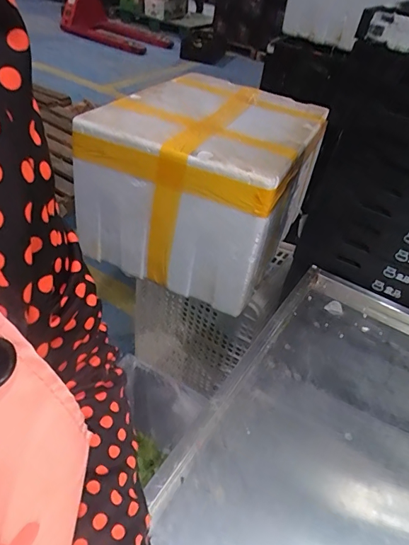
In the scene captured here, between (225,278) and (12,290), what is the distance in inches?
29.92

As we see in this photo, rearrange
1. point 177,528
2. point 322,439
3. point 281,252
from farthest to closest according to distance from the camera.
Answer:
point 281,252, point 322,439, point 177,528

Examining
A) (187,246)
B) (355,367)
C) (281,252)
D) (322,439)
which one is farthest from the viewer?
(281,252)

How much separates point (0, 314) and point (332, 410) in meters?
0.544

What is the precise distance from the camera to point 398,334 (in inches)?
30.78

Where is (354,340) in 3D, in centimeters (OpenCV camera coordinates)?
(26.0, 11.9, 74.2)

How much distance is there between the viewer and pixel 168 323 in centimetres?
132.2

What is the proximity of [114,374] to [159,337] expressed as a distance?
3.661 ft

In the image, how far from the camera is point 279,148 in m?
0.912

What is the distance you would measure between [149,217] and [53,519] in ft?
2.433

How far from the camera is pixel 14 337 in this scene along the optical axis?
0.623ft

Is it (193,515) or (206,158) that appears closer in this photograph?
(193,515)

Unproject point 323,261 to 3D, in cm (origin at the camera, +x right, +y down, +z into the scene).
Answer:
(23.5, -2.2, 84.9)

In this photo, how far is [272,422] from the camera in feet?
1.937

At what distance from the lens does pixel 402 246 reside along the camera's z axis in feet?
2.407

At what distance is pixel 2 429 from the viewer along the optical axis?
19.8cm

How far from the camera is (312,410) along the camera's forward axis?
24.25 inches

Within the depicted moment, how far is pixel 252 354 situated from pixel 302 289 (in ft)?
0.649

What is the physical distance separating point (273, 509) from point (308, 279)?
429 millimetres

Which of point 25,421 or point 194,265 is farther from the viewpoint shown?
point 194,265

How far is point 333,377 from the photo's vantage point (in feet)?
2.154

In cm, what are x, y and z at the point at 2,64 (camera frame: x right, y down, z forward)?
(-8.8, -9.0, 18.5)
